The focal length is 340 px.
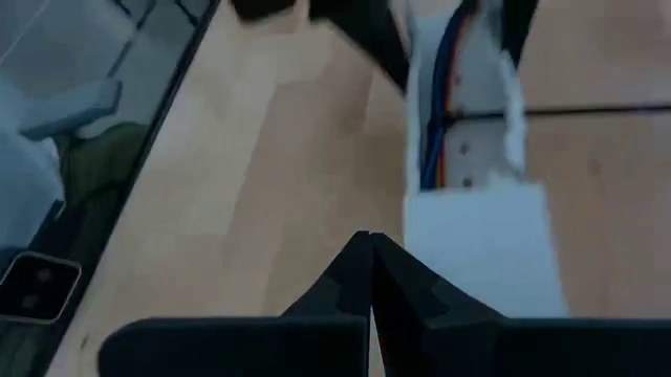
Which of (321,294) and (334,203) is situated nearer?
(321,294)

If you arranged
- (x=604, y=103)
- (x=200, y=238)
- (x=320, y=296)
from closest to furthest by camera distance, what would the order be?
(x=320, y=296)
(x=604, y=103)
(x=200, y=238)

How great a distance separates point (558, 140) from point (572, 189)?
30mm

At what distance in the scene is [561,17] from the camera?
22.1 cm

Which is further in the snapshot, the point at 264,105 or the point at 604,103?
the point at 264,105

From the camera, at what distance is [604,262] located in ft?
0.508

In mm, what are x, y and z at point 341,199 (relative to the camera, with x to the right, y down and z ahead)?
(3, 6, 221)

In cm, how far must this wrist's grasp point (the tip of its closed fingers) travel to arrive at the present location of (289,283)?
11.4

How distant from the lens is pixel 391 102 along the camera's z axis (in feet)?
0.795

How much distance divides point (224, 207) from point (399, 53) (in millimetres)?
164

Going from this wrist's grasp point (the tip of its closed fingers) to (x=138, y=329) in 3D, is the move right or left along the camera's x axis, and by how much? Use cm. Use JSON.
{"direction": "left", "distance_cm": 3.2}

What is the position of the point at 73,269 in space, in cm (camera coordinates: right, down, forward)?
(-20.2, 6.1, 25.9)

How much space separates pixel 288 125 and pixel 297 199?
0.069 meters

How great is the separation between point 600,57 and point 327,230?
0.193 meters

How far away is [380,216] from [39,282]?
0.244 metres

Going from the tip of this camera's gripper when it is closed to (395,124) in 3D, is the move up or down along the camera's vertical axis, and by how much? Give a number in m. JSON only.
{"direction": "up", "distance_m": 0.063}

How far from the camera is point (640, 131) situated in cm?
17.4

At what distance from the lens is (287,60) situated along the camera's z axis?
1.012ft

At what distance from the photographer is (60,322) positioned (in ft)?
0.863

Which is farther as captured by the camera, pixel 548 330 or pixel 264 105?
pixel 264 105

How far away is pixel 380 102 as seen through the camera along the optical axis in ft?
0.807

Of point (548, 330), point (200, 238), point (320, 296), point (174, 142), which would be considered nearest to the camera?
point (548, 330)

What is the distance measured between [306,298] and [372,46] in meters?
0.145

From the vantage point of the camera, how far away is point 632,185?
164 mm

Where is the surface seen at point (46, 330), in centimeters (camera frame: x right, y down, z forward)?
(-22.2, 10.8, 25.8)

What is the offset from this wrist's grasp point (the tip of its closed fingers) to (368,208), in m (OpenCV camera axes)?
(0.009, -0.007, 0.102)

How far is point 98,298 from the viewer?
263 millimetres
